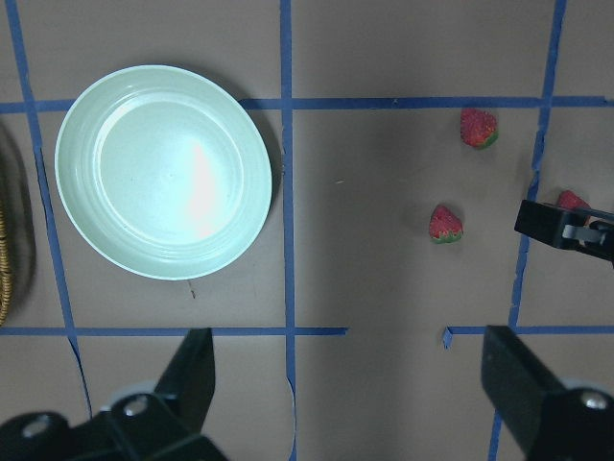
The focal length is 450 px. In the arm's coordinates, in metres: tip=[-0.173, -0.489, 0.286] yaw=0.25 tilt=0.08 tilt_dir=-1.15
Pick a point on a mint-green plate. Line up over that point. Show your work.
Mint-green plate: pixel (163, 167)
Where the gripper would land: (329, 186)
Gap right in the image ≈ -0.157 m
Gap up in the image ≈ 0.021 m
Image right, in the arm's axes = (cos(yaw), sin(yaw)) = (cos(0.25), sin(0.25)) = (0.969, 0.247)
Image up, in the arm's axes = (-sin(yaw), cos(yaw)) = (-0.247, 0.969)
Move = gap right * image right + gap up * image up = -0.157 * (0.969, 0.247) + 0.021 * (-0.247, 0.969) = (-0.157, -0.018) m
Goal = tip + move = (-0.173, -0.489) + (-0.157, -0.018) = (-0.330, -0.507) m
Length of the move = sqrt((-0.157)^2 + (-0.018)^2) = 0.158 m
Lined up already (within 0.02 m)? 0.158 >= 0.02, so no
